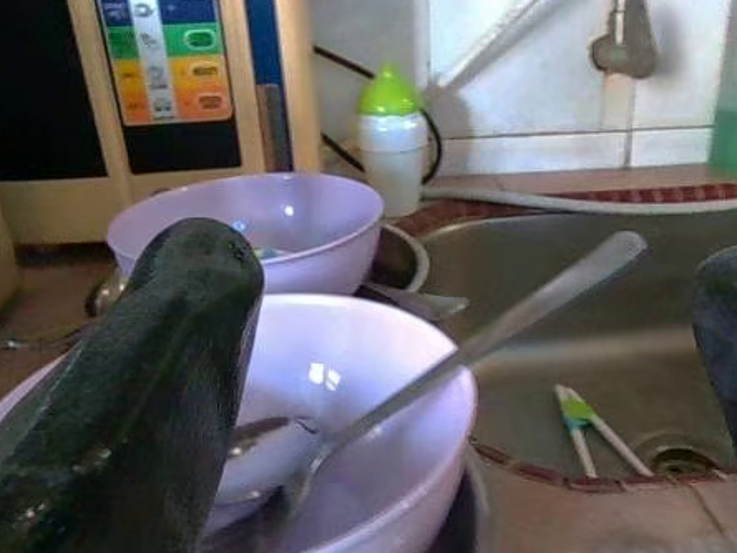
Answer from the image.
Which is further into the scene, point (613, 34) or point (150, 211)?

point (613, 34)

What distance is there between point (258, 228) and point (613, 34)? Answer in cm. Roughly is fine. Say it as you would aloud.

thirty-five centimetres

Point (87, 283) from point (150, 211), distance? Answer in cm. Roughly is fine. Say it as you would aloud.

nine centimetres

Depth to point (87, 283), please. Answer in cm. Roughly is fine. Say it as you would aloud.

forty-five centimetres

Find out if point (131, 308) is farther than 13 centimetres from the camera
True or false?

false

